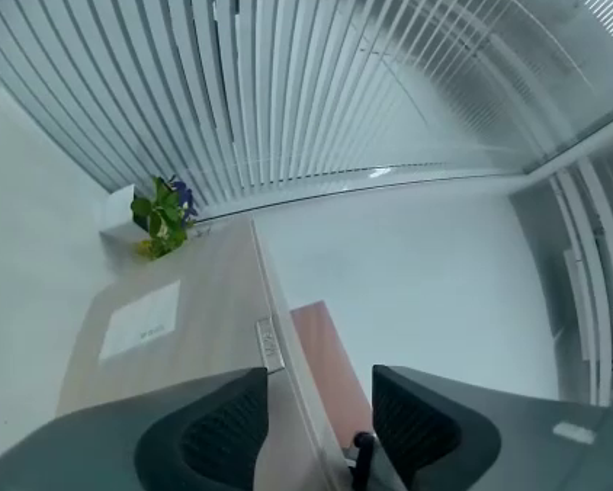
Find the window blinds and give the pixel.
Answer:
(299,66)

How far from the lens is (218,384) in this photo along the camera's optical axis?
74 mm

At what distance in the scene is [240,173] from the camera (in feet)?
1.550

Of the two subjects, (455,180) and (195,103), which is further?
(455,180)

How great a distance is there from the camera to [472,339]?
0.823m

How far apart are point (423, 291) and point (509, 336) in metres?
0.674

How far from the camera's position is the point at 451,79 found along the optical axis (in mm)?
303

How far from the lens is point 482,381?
764 millimetres

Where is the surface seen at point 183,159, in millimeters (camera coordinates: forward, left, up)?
(366, 224, 157)

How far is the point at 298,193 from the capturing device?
1.905 ft

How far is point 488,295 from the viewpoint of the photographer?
911mm

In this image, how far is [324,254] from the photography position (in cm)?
85.3

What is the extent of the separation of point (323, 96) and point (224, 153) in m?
0.204

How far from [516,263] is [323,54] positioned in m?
1.545

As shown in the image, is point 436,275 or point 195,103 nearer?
point 195,103

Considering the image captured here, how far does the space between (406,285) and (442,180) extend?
0.450m

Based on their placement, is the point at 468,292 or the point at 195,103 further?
the point at 468,292

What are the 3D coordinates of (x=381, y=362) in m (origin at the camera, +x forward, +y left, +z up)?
(0.757, -0.286, -0.459)
